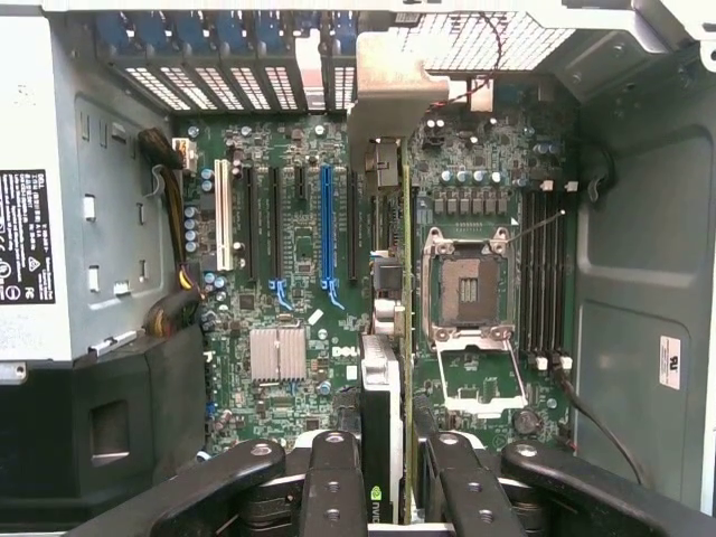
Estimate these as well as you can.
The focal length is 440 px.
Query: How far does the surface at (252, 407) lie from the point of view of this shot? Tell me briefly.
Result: It's 36.7 centimeters away.
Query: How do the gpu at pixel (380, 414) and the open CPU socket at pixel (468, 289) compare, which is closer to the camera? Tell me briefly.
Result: The closer one is the gpu.
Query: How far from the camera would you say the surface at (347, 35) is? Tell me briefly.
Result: 23.4 centimeters from the camera.
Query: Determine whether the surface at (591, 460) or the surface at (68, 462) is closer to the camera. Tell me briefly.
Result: Closer: the surface at (68, 462)
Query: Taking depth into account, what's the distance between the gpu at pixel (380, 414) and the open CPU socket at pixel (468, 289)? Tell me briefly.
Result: It comes to 25.7 centimeters.
